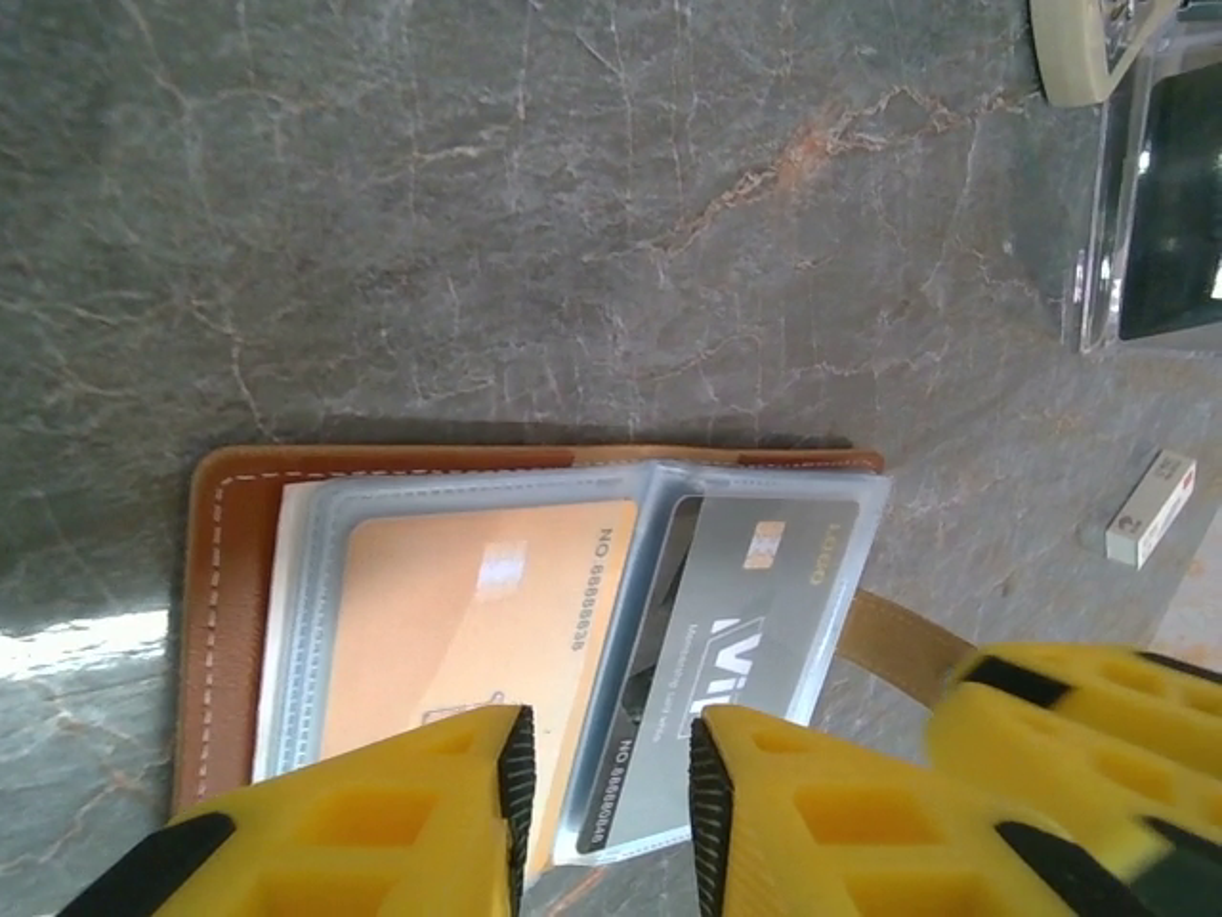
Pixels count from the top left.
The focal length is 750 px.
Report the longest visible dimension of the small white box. 2.4in
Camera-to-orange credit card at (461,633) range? 4.7in
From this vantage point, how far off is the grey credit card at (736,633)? 6.5in
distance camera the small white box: 14.4in
